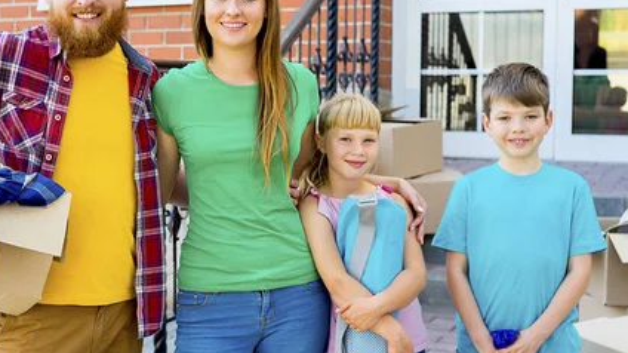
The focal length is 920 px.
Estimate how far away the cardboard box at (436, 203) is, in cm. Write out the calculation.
Endpoints: (455, 170), (425, 235)
True span ≈ 33.2 cm
Span in pixels = √((455 − 425)² + (235 − 170)²) = 72 px
Depth = focal length × true span / span in pixels = 920 × 33.2 / 72 = 424.2 cm
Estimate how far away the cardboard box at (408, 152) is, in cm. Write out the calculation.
Endpoints: (374, 163), (443, 163)
True span ≈ 32.4 cm
Span in pixels = 443 − 374 = 69 px
Depth = focal length × true span / span in pixels = 920 × 32.4 / 69 = 432.0 cm
